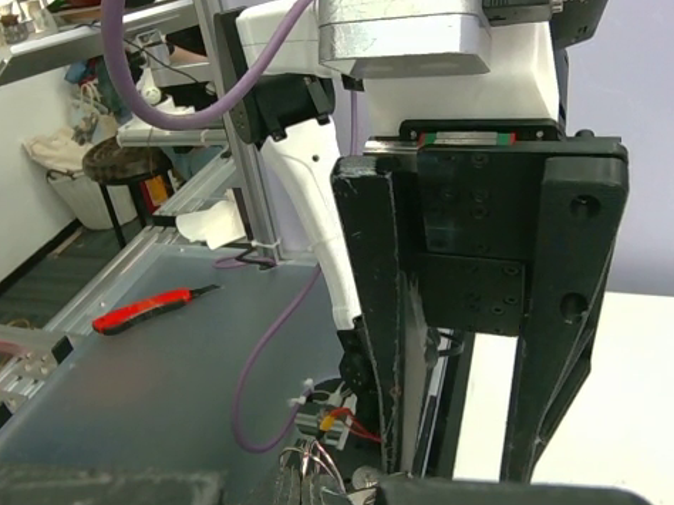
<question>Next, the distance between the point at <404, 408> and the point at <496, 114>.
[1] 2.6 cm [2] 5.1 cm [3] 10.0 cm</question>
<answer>3</answer>
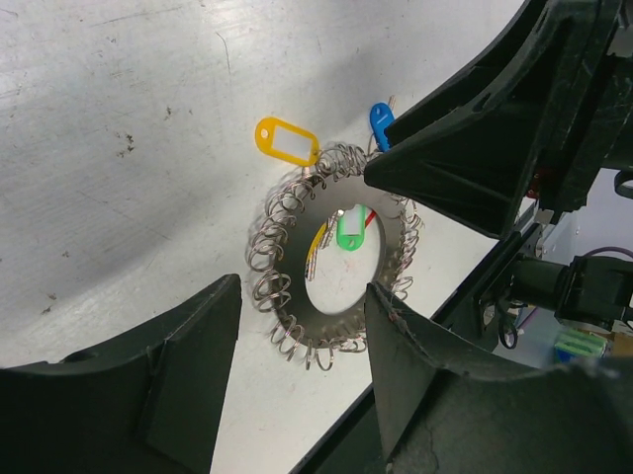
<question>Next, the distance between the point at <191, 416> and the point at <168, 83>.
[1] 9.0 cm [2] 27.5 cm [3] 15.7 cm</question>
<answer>3</answer>
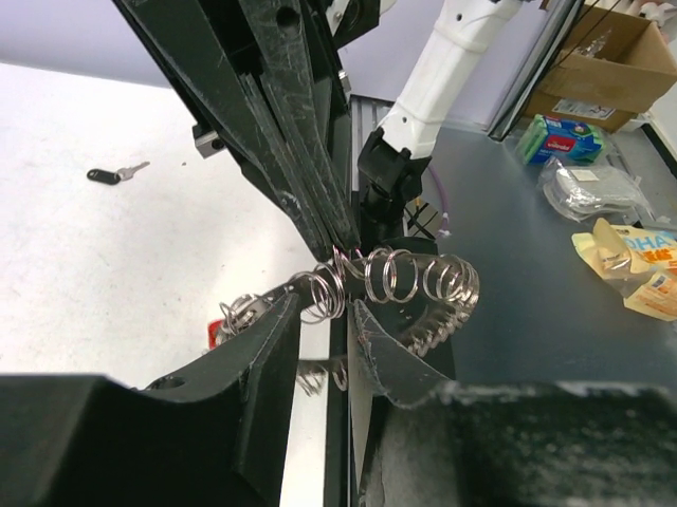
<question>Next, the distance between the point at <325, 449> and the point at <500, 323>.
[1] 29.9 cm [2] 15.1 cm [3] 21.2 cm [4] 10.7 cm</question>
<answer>1</answer>
